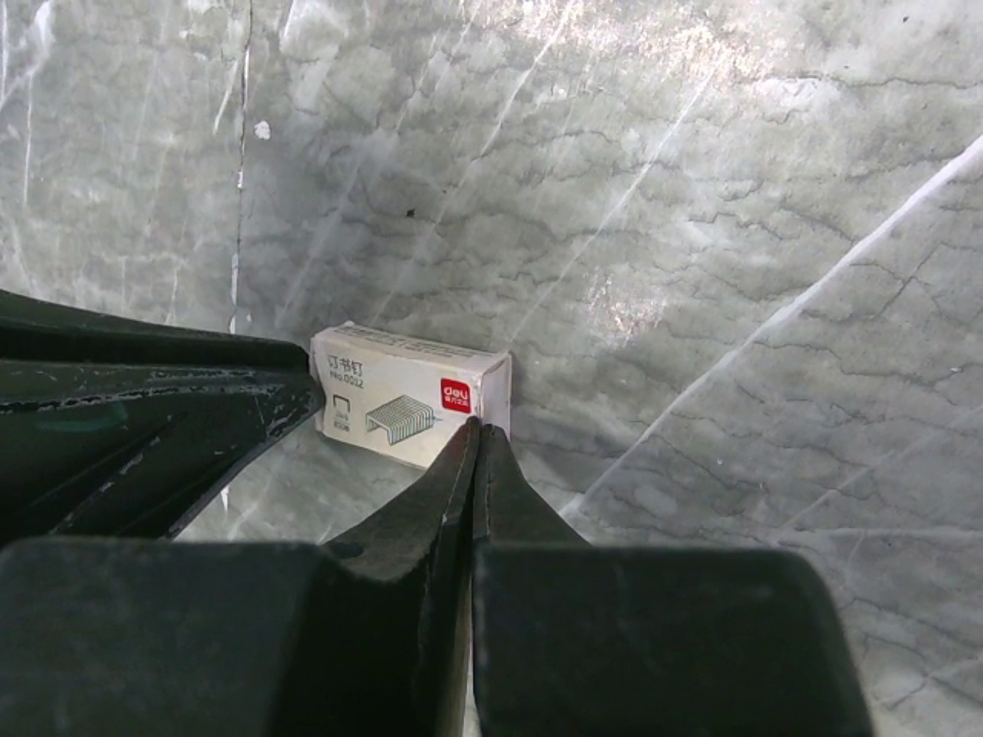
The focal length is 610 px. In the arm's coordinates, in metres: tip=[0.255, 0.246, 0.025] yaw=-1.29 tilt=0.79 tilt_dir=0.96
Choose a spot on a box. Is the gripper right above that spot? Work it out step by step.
Box: pixel (401, 392)
Going straight down, the gripper lands at: (509, 423)
Error right in the picture ≈ -0.022 m
Error up in the picture ≈ 0.010 m
Picture right, in the arm's axes = (cos(yaw), sin(yaw)) = (cos(-1.29), sin(-1.29)) = (0.277, -0.961)
Picture up, in the arm's axes = (-sin(yaw), cos(yaw)) = (0.961, 0.277)
Move = error right × picture right + error up × picture up = -0.022 × (0.277, -0.961) + 0.010 × (0.961, 0.277) = (0.004, 0.024) m
Target = tip + move = (0.255, 0.246) + (0.004, 0.024) = (0.259, 0.270) m
Distance to move = √(0.004² + 0.024²) = 0.024 m
Lined up (within 0.02 m)? 0.024 ≥ 0.02, so no
